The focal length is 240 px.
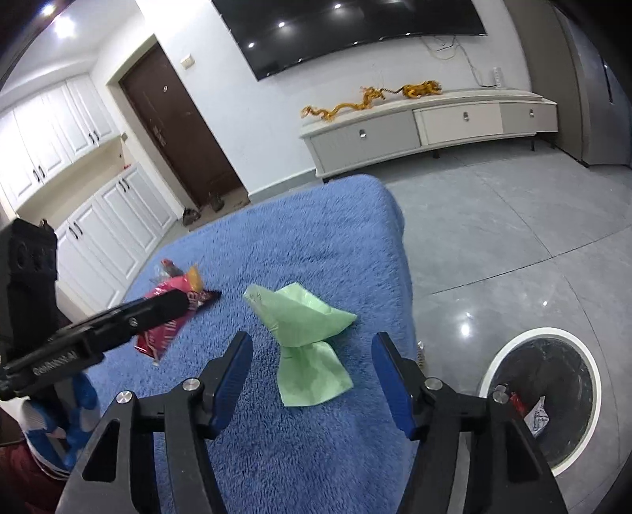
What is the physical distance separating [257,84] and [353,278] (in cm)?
158.5

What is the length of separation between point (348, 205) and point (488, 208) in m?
0.91

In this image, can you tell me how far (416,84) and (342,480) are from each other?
175.3cm

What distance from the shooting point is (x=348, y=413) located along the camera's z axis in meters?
0.14

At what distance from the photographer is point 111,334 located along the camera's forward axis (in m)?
0.10

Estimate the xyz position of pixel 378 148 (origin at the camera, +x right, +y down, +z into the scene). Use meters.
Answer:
(0.367, -0.710, 1.184)

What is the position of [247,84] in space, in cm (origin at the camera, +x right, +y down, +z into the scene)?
(-41.7, -122.2, 115.8)

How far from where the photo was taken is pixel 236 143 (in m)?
1.47

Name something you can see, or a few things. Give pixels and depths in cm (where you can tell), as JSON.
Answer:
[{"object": "wrapper", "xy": [162, 334], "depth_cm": 13.7}, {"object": "green paper", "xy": [304, 336], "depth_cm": 16.7}, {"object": "rug", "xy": [316, 237], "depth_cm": 28.6}, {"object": "round white-rimmed trash bin", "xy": [541, 395]}]

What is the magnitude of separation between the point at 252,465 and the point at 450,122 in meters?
1.56

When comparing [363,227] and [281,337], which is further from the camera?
[363,227]

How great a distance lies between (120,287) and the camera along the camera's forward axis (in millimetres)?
1571

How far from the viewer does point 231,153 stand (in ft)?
5.01

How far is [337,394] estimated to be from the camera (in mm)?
150

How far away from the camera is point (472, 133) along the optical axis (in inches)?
39.86

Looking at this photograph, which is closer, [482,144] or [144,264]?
[482,144]

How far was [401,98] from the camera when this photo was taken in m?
1.10

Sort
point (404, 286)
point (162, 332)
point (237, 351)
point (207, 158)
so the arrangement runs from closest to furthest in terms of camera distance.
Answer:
point (237, 351)
point (162, 332)
point (404, 286)
point (207, 158)
